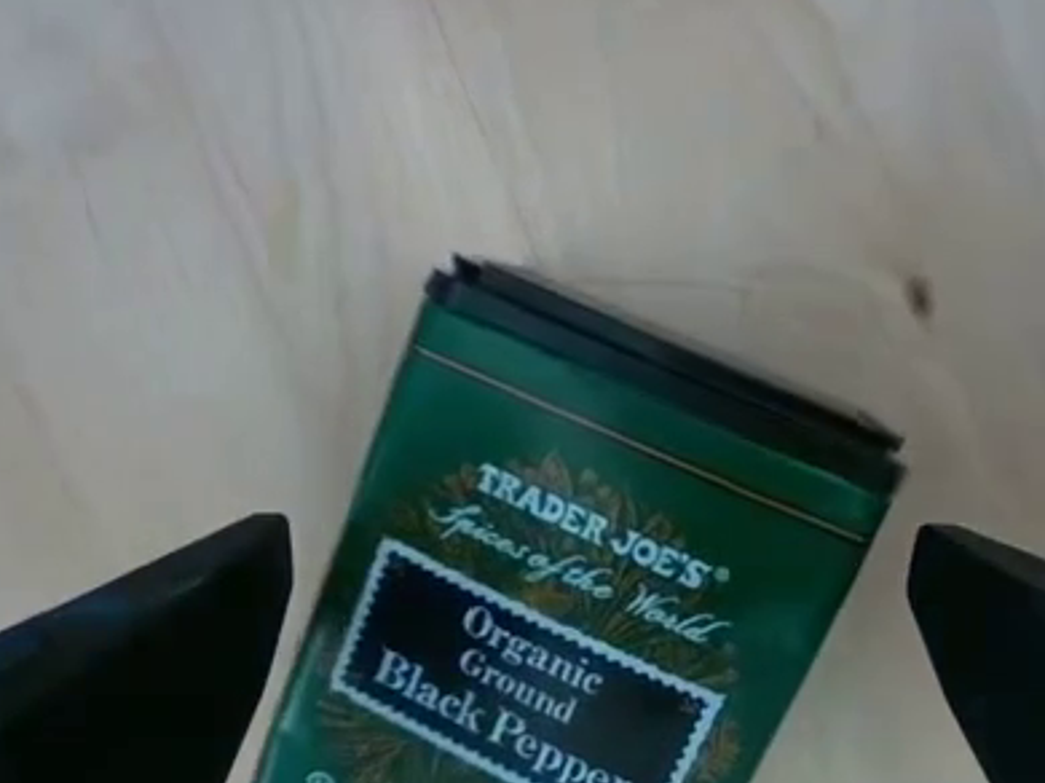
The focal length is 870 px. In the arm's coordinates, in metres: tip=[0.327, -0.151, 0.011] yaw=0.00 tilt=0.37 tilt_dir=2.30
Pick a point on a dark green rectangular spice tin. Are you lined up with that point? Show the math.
Dark green rectangular spice tin: at (580, 634)
Where the gripper would land: (602, 565)
Gap right in the picture ~ 0.000 m
Gap up in the picture ~ -0.004 m
Picture right, in the arm's axes = (cos(yaw), sin(yaw)) = (cos(0.00), sin(0.00)) = (1.000, 0.000)
Picture up, in the arm's axes = (-sin(yaw), cos(yaw)) = (0.000, 1.000)
Move = gap right * picture right + gap up * picture up = 0.000 * (1.000, 0.000) + (-0.004) * (0.000, 1.000) = (0.000, -0.004) m
Target = tip + move = (0.327, -0.151) + (0.000, -0.004) = (0.327, -0.155) m
Length of the move = sqrt(0.000**2 + (-0.004)**2) = 0.004 m
Lined up (within 0.02 m)? 0.004 < 0.02, so yes
